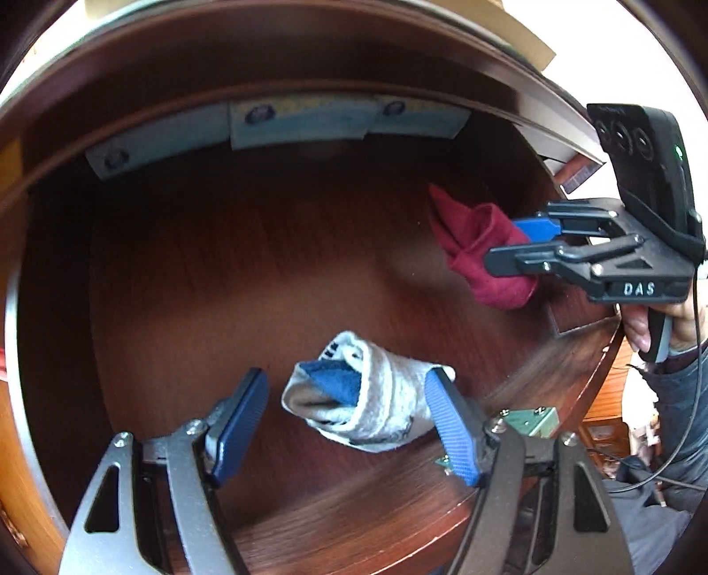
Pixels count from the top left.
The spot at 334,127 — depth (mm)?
200 millimetres
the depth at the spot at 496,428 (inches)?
2.7 inches
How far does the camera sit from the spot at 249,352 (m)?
0.149 metres
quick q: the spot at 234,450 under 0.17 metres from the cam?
yes
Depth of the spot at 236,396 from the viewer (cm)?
8.5 centimetres
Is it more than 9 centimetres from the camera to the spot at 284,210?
yes
